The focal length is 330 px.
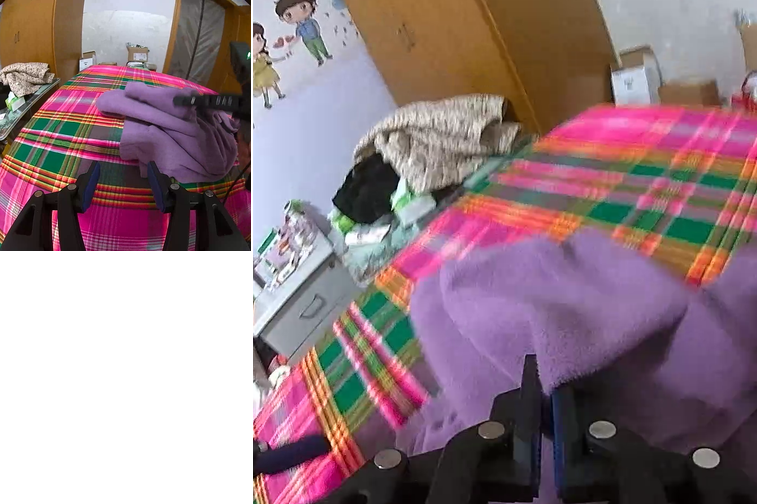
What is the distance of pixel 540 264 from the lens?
6.59 inches

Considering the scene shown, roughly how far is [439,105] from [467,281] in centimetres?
80.7

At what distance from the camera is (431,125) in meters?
0.81

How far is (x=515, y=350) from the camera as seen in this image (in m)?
0.14

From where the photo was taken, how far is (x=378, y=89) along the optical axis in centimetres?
136.6

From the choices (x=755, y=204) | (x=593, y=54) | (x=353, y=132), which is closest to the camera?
(x=755, y=204)

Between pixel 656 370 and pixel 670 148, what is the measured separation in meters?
0.29

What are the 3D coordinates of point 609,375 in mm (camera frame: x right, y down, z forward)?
(41, 50, 123)

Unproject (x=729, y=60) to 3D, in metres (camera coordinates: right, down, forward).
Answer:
(0.730, -0.681, 0.800)

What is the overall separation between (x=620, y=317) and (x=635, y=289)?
0.02 m

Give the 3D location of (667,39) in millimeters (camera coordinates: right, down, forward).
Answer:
(559, -796, 926)

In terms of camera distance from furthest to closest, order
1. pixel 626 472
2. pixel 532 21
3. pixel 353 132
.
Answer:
1. pixel 353 132
2. pixel 532 21
3. pixel 626 472

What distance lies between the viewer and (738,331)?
0.353 ft

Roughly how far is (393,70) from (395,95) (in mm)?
157

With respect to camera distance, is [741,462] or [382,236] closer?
[741,462]

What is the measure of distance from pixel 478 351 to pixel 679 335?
9.6 cm

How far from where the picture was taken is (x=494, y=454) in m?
0.07

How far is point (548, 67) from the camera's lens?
0.94m

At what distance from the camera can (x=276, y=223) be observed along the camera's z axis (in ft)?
3.98

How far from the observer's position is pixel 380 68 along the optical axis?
1.29 metres

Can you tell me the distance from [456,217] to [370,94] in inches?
51.82

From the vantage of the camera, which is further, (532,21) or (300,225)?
(300,225)

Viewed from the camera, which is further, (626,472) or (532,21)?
(532,21)
